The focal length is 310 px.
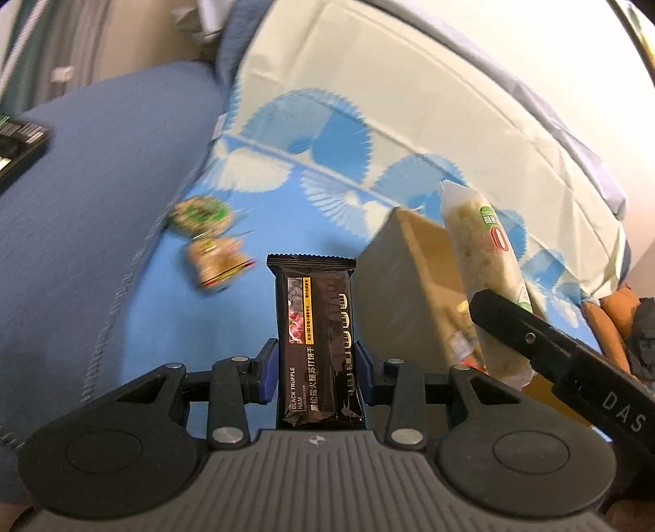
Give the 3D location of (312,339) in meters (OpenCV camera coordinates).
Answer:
(-0.003, 0.033, 0.148)

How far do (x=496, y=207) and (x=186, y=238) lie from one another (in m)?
0.739

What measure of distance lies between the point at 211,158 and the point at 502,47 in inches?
32.54

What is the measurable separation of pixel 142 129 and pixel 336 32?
45.0cm

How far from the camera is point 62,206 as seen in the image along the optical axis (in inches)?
5.32

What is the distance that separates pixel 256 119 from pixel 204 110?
158mm

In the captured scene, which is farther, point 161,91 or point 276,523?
point 161,91

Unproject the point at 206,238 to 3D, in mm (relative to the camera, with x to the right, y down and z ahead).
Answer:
(-129, -40, 330)

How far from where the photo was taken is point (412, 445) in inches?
2.23

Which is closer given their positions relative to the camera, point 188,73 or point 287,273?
point 287,273

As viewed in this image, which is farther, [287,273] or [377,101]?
[377,101]

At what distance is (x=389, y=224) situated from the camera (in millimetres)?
398

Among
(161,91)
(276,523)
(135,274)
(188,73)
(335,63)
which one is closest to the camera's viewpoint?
(276,523)

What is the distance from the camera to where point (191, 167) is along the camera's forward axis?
1.300 ft

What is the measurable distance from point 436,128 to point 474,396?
2.162ft

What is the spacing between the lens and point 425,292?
28.1 cm

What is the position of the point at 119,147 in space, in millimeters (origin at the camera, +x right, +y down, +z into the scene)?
(-167, -105, 199)

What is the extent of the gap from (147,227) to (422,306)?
0.288 m

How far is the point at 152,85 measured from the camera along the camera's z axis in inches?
11.68

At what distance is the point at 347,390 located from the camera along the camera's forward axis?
0.136 meters

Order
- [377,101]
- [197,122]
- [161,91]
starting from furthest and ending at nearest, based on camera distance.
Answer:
1. [377,101]
2. [197,122]
3. [161,91]

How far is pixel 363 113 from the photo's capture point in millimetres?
553

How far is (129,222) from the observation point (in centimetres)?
21.5
